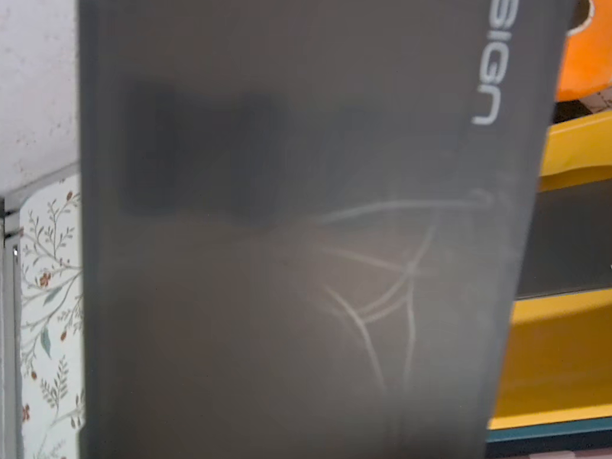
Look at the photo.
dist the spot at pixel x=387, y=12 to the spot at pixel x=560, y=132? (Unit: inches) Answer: About 10.6 inches apart.
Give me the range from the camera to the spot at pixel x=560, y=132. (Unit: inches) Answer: 11.0 inches, roughly.
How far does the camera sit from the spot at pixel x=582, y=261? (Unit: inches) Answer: Depth: 10.7 inches.
